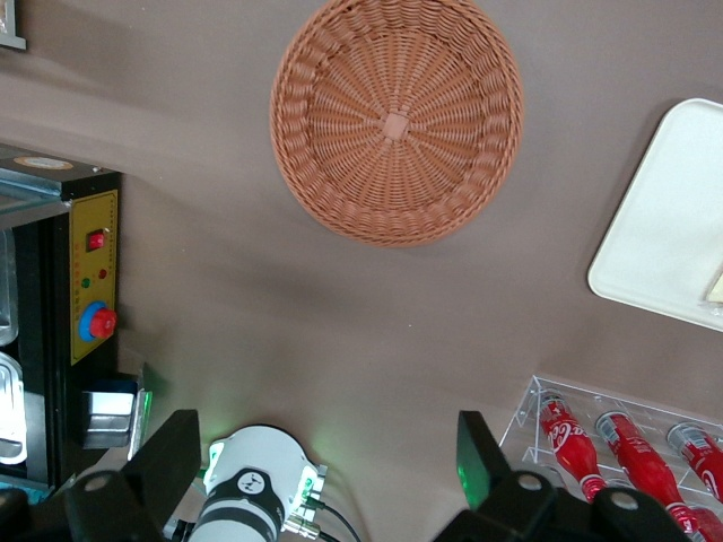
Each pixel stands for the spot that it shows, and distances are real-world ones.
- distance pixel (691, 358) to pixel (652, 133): 33 cm.
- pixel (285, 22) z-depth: 53 cm.
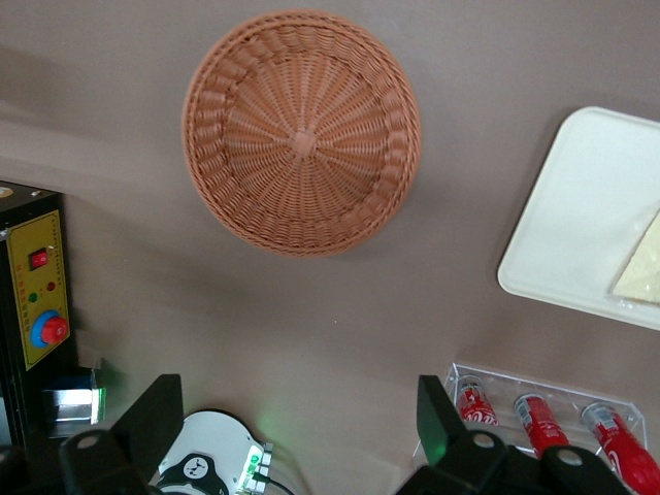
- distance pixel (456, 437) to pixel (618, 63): 55 cm.
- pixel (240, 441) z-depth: 71 cm.
